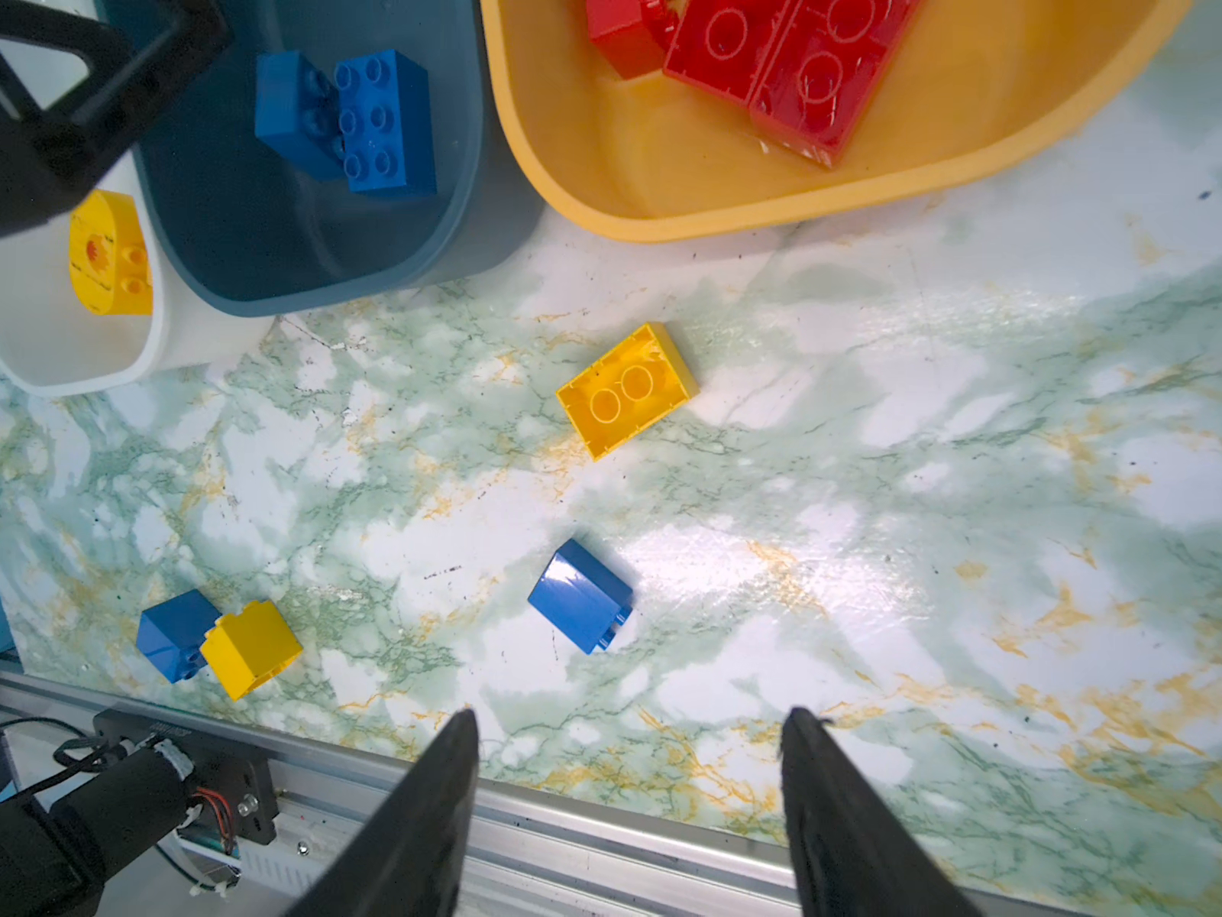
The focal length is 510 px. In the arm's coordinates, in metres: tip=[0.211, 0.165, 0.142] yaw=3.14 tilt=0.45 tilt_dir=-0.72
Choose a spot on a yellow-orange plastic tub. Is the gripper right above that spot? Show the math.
Yellow-orange plastic tub: at (640, 154)
Going straight down, the gripper lands at: (728, 519)
Error right in the picture ≈ -0.037 m
Error up in the picture ≈ 0.136 m
Picture right, in the arm's axes = (cos(yaw), sin(yaw)) = (cos(3.14), sin(3.14)) = (-1.000, 0.002)
Picture up, in the arm's axes = (-sin(yaw), cos(yaw)) = (-0.002, -1.000)
Move = error right × picture right + error up × picture up = -0.037 × (-1.000, 0.002) + 0.136 × (-0.002, -1.000) = (0.037, -0.136) m
New position = tip + move = (0.211, 0.165) + (0.037, -0.136) = (0.248, 0.029) m
Distance to move = √(0.037² + (-0.136)²) = 0.141 m
Lined up (within 0.02 m)? 0.141 ≥ 0.02, so no
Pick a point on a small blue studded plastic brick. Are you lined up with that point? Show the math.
Small blue studded plastic brick: at (583, 600)
Going straight down, the gripper lands at: (728, 519)
Error right in the picture ≈ -0.061 m
Error up in the picture ≈ -0.038 m
Picture right, in the arm's axes = (cos(yaw), sin(yaw)) = (cos(3.14), sin(3.14)) = (-1.000, 0.002)
Picture up, in the arm's axes = (-sin(yaw), cos(yaw)) = (-0.002, -1.000)
Move = error right × picture right + error up × picture up = -0.061 × (-1.000, 0.002) + (-0.038) × (-0.002, -1.000) = (0.061, 0.038) m
New position = tip + move = (0.211, 0.165) + (0.061, 0.038) = (0.272, 0.203) m
Distance to move = √(0.061² + 0.038²) = 0.072 m
Lined up (within 0.02 m)? 0.072 ≥ 0.02, so no
